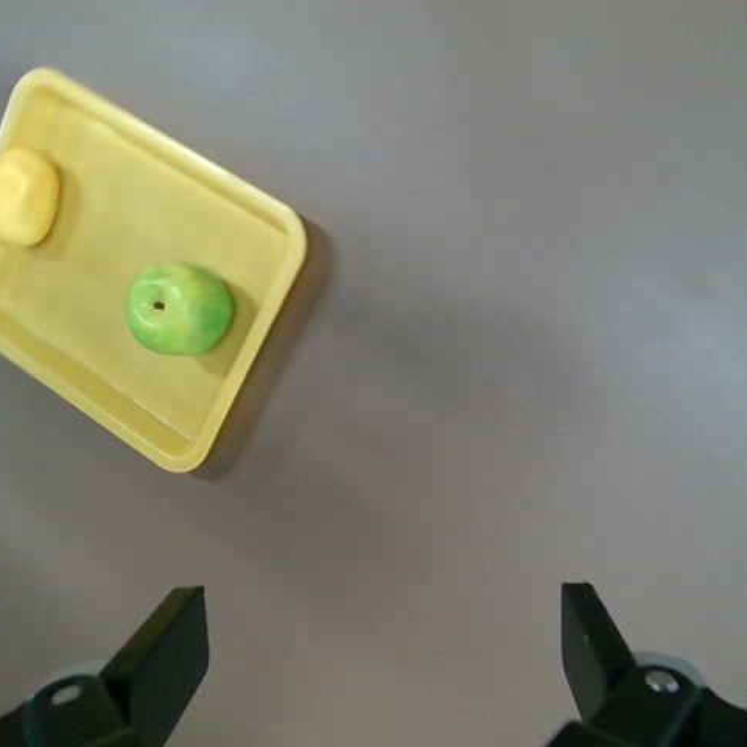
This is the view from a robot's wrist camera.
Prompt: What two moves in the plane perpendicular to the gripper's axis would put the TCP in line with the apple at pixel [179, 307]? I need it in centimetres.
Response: 18.1 to the left, 7.7 up

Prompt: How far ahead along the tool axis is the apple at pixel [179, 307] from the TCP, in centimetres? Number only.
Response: 32.8

